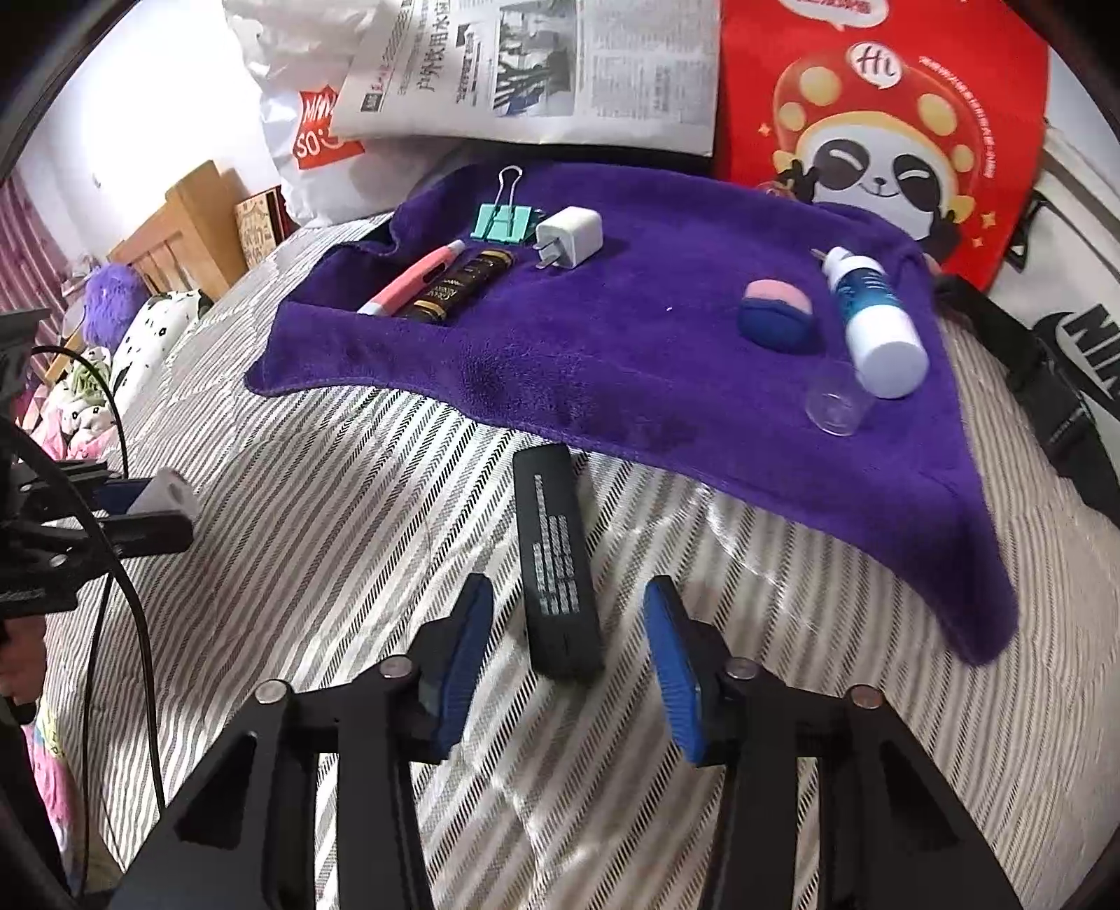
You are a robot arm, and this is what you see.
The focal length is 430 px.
> Once the image is turned upside down by a half-turn rotation, is the sponge on the right or left of the dark tube?
Left
> Measured horizontally, which side edge of the photo is a longer distance from the sponge: left or right?
Left
> Suppose the arm on whichever side of the frame is closer handles the white bottle near (876, 323). Is that the right-side arm?
Yes
> With image x growing to the right, if the target is the green binder clip and the gripper is at the white bottle near (876, 323), is the error (target x minus gripper x) negative or positive?
Negative
